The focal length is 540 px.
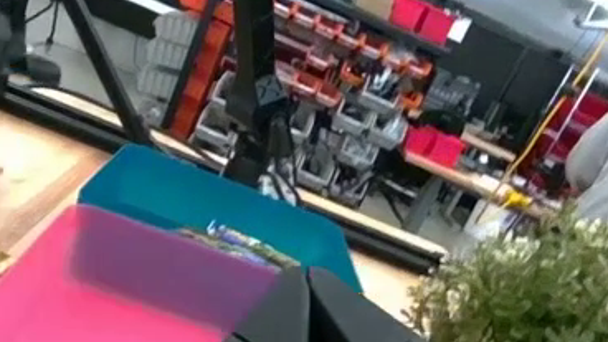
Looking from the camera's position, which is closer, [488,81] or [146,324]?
[146,324]

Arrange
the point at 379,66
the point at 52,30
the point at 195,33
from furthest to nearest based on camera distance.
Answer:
the point at 52,30 > the point at 195,33 > the point at 379,66

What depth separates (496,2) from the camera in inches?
169.65

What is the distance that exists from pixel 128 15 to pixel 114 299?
129.62 inches

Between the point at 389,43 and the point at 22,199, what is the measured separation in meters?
1.990

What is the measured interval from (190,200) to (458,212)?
333.2cm

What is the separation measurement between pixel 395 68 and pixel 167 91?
1.271 meters

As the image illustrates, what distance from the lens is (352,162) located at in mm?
2325

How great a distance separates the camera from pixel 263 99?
2.225ft

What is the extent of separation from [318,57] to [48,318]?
2071 millimetres

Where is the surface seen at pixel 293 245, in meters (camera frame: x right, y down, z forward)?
(-0.014, 0.085, 0.608)

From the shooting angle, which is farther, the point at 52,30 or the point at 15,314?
the point at 52,30

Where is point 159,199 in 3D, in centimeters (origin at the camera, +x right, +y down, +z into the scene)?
(-16.1, 3.1, 58.2)

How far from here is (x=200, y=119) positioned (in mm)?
2809

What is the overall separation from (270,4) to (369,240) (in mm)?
366

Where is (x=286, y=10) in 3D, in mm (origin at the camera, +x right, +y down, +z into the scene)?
(-82, -684, 2331)

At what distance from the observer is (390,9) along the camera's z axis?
225.9 cm

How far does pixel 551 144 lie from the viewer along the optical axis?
12.585 ft

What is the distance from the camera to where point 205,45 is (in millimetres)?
2777

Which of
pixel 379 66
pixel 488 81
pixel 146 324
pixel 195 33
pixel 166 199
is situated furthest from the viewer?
pixel 488 81

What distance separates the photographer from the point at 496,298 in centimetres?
30.2

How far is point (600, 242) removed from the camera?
314mm
